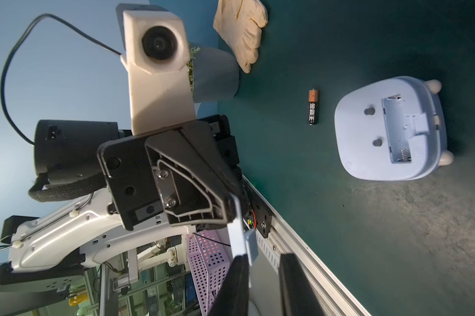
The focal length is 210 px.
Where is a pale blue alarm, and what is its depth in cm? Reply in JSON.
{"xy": [369, 128], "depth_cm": 20.7}
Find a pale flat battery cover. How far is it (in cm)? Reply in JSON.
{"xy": [240, 232], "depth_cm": 11.4}
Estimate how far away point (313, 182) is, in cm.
33.3
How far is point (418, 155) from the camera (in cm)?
17.5
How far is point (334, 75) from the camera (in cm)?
28.2
